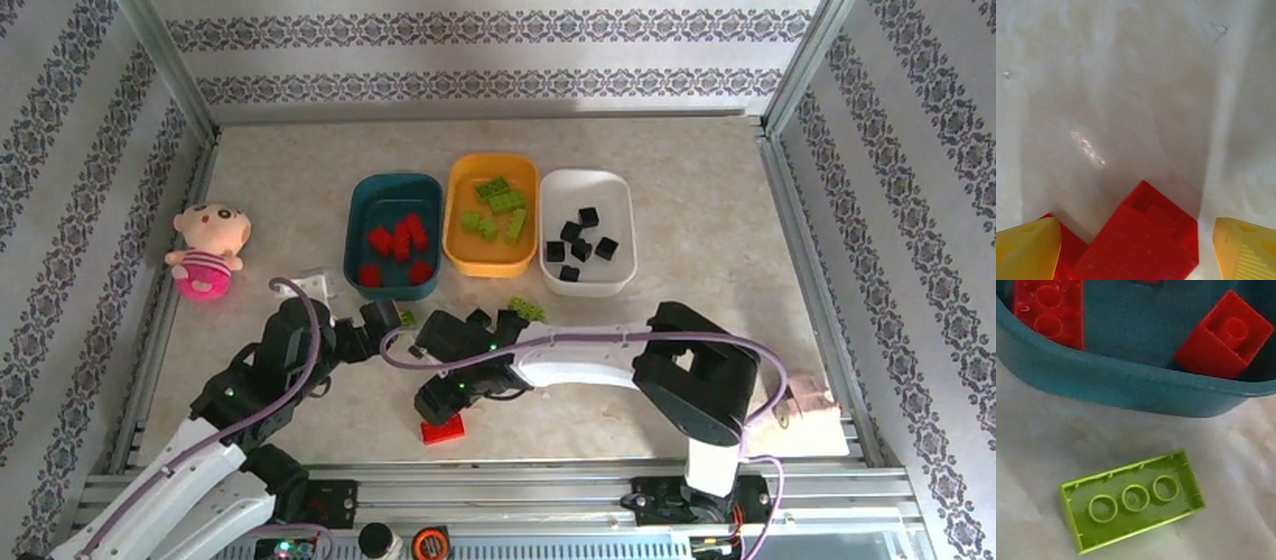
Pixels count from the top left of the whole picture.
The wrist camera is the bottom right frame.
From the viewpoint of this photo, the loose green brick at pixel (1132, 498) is 256 mm away.
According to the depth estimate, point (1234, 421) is 298 mm from the camera.
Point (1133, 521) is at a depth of 251 mm.
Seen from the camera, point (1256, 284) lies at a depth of 317 mm.
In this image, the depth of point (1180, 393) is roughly 237 mm.
